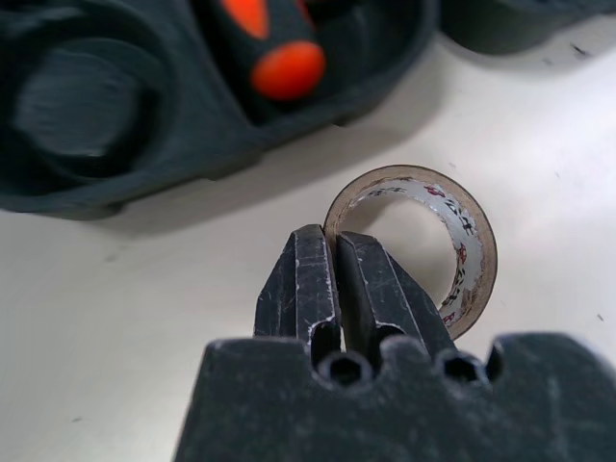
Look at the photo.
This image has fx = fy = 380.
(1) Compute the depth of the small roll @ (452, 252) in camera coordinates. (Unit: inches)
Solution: 4.9 inches or so.
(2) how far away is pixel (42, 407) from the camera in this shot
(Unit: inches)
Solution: About 4.6 inches from the camera.
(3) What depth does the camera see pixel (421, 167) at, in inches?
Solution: I'd estimate 4.6 inches.
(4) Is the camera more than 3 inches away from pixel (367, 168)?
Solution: Yes
